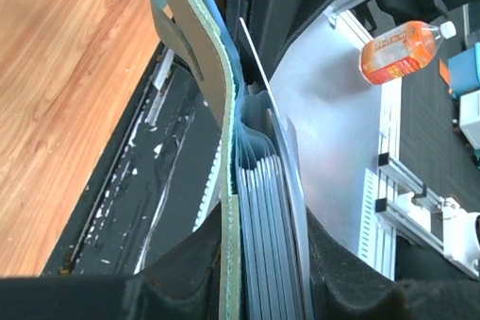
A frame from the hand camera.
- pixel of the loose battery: not found
- orange bottle (x, y): (x=398, y=53)
